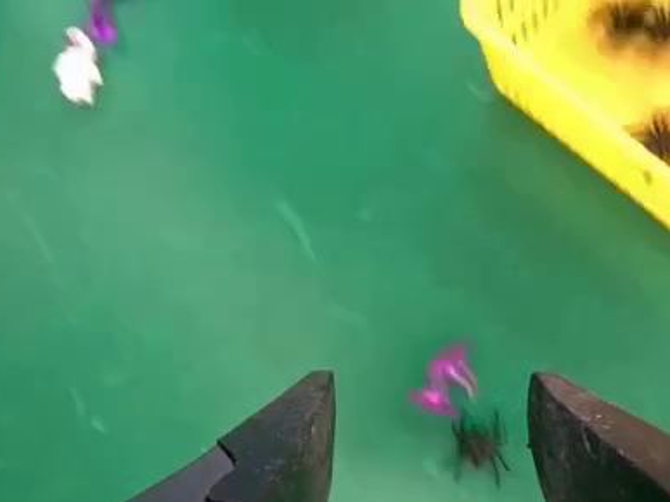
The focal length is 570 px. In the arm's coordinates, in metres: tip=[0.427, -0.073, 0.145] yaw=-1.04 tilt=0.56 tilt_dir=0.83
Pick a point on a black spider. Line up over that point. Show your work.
Black spider: pixel (480, 444)
Spot straight below the gripper: (476, 405)
Error right in the image ≈ 0.002 m
Error up in the image ≈ -0.016 m
Image right, in the arm's axes = (cos(yaw), sin(yaw)) = (cos(-1.04), sin(-1.04)) = (0.506, -0.862)
Image up, in the arm's axes = (-sin(yaw), cos(yaw)) = (0.862, 0.506)
Move = error right · image right + error up · image up = 0.002 · (0.506, -0.862) + (-0.016) · (0.862, 0.506) = (-0.013, -0.010) m
Goal = tip + move = (0.427, -0.073) + (-0.013, -0.010) = (0.414, -0.083) m
Distance to move = √((-0.013)² + (-0.010)²) = 0.016 m
Lined up already (within 0.02 m)? 0.016 < 0.02, so yes
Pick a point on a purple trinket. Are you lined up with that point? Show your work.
Purple trinket: pixel (445, 376)
Spot straight below the gripper: (476, 405)
Error right in the image ≈ -0.013 m
Error up in the image ≈ 0.013 m
Image right, in the arm's axes = (cos(yaw), sin(yaw)) = (cos(-1.04), sin(-1.04)) = (0.506, -0.862)
Image up, in the arm's axes = (-sin(yaw), cos(yaw)) = (0.862, 0.506)
Move = error right · image right + error up · image up = -0.013 · (0.506, -0.862) + 0.013 · (0.862, 0.506) = (0.005, 0.018) m
Goal = tip + move = (0.427, -0.073) + (0.005, 0.018) = (0.432, -0.055) m
Distance to move = √(0.005² + 0.018²) = 0.019 m
Lined up (within 0.02 m)? 0.019 < 0.02, so yes
